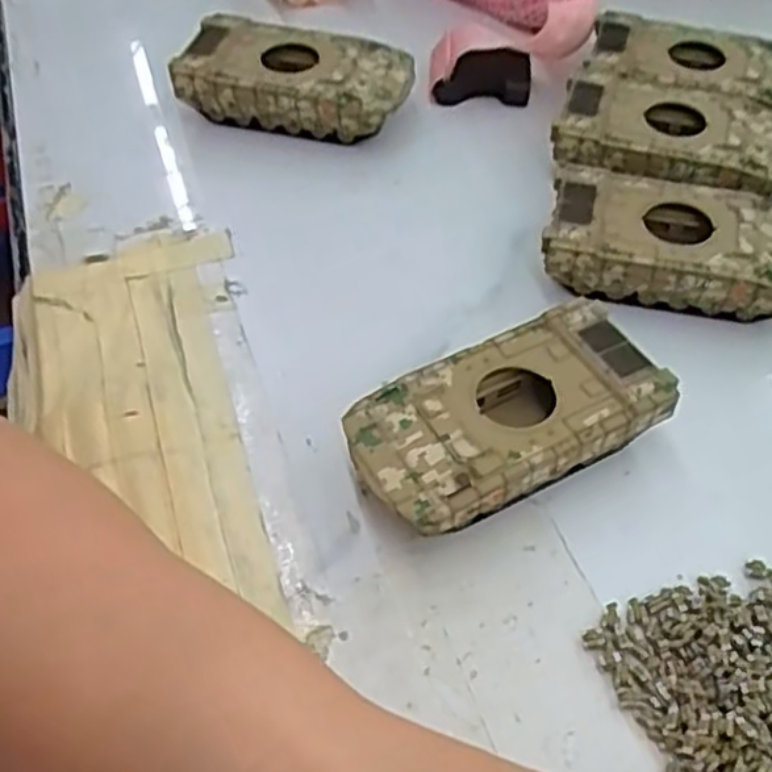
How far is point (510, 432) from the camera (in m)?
0.264
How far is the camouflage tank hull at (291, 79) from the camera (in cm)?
38.3
